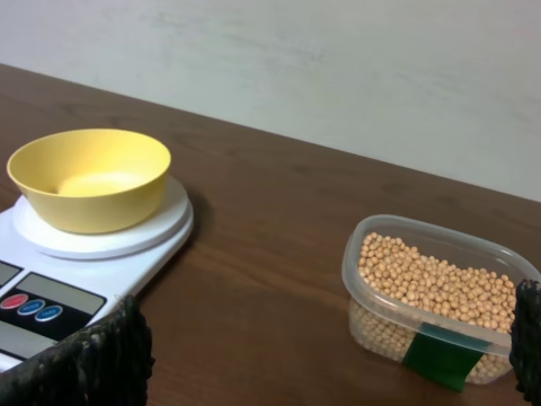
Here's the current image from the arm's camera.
Question: If the hand keeps moving straight where it points, how far until the fingertips are level with the pale-yellow bowl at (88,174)? No need to be exact. Tell me briefly.
Answer: About 252 millimetres, forward only.

Question: Distance, please: fingertips to the white scale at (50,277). No need to be exact. Tell me briefly.
Answer: Approximately 269 millimetres.

Question: The pale-yellow bowl is on the left or the right of the end effector? Tell me briefly.
Answer: From what I can see, left.

